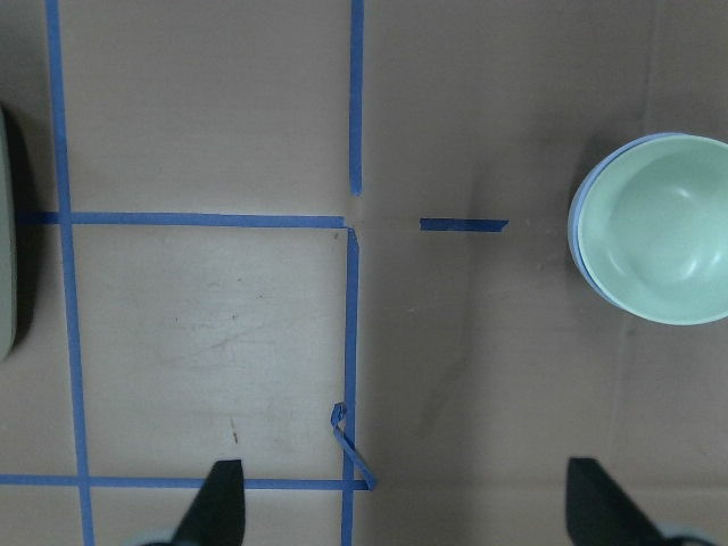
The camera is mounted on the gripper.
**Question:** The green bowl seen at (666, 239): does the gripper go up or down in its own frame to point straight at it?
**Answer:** up

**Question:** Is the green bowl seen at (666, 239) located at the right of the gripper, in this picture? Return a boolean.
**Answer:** True

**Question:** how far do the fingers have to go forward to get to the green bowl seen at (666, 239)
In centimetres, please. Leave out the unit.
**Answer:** 28.5

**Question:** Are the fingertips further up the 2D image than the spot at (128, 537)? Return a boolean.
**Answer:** True

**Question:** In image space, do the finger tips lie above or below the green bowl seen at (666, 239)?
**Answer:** Below

